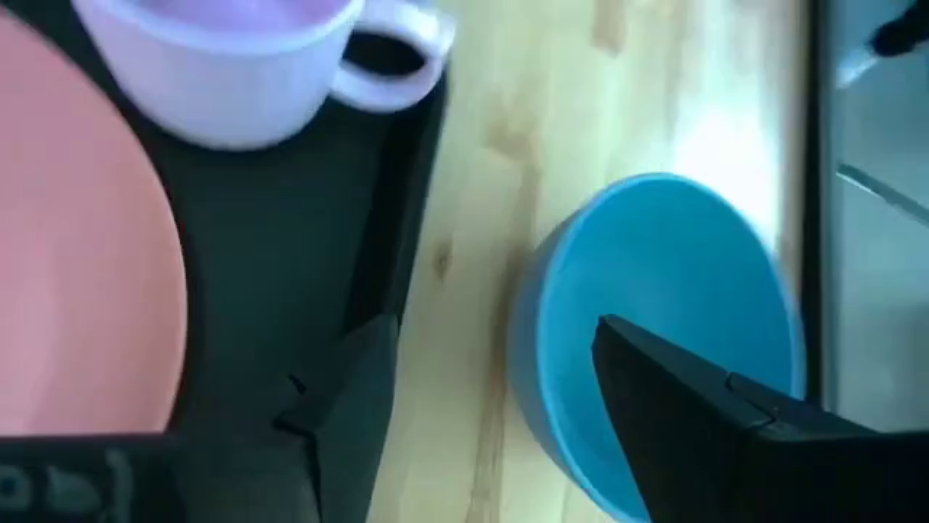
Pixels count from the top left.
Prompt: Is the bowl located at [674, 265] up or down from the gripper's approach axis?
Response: Down

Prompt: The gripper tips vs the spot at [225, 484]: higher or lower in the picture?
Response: Higher

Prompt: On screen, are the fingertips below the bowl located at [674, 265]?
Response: Yes

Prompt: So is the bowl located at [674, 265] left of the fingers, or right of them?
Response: Right

